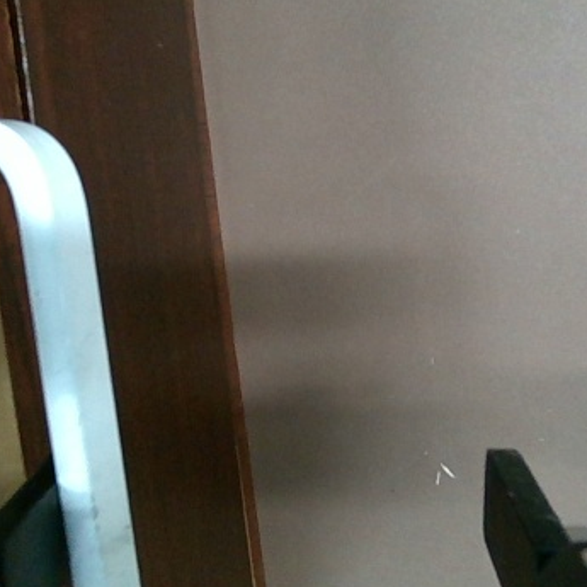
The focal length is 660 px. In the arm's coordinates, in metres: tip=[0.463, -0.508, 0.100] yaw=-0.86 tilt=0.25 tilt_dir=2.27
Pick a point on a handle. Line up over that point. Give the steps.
Handle: at (63, 330)
Spot straight below the gripper: (373, 363)
Gap right in the picture: about -0.026 m
Gap up in the picture: about 0.049 m
Picture right, in the arm's axes = (cos(yaw), sin(yaw)) = (cos(-0.86), sin(-0.86)) = (0.652, -0.758)
Picture up, in the arm's axes = (-sin(yaw), cos(yaw)) = (0.758, 0.652)
Move = gap right * picture right + gap up * picture up = -0.026 * (0.652, -0.758) + 0.049 * (0.758, 0.652) = (0.020, 0.052) m
Target = tip + move = (0.463, -0.508) + (0.020, 0.052) = (0.483, -0.456) m
Length of the move = sqrt(0.020^2 + 0.052^2) = 0.056 m
Lined up to begin with (within 0.02 m)? 0.056 >= 0.02, so no
